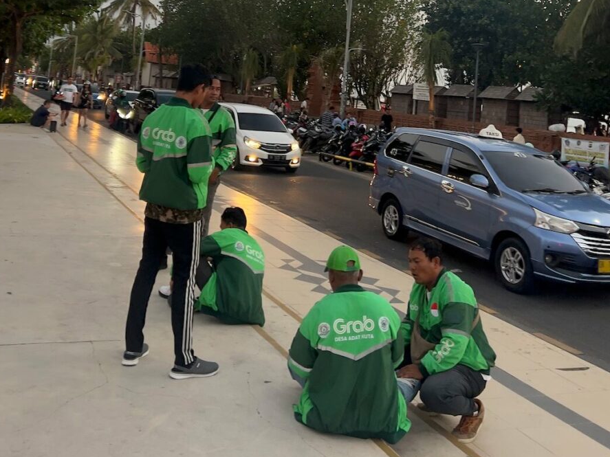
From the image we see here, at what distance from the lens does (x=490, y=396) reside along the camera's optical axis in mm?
5514

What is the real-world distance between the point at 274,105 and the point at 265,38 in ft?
61.5

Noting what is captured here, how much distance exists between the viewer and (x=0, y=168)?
14.5m

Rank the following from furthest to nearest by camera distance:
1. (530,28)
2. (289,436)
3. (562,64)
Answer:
1. (530,28)
2. (562,64)
3. (289,436)

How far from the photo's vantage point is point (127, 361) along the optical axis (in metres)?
5.10

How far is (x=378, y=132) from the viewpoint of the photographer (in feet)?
78.7

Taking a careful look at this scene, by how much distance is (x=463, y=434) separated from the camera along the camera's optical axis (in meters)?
4.66

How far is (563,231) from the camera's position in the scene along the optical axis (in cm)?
876

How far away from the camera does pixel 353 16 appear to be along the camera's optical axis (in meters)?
46.4

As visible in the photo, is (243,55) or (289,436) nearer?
(289,436)

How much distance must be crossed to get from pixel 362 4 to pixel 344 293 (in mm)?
44138

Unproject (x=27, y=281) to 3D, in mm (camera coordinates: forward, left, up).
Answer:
(6953, 2378, -454)

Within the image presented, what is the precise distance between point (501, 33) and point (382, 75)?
8373 millimetres

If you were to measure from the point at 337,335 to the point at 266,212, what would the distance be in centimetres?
897

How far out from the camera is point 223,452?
13.2 feet

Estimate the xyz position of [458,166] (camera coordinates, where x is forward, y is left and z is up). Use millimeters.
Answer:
(10367, -1974, 797)

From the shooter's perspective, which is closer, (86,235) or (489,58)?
(86,235)

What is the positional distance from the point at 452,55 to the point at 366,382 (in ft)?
168

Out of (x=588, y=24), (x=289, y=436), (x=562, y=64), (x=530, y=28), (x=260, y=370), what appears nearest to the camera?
(x=289, y=436)

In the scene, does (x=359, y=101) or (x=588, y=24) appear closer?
(x=588, y=24)

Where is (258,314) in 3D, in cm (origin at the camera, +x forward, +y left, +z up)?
(628, 36, -67)

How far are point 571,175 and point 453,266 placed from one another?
1889 millimetres

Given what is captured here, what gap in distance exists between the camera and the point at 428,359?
183 inches
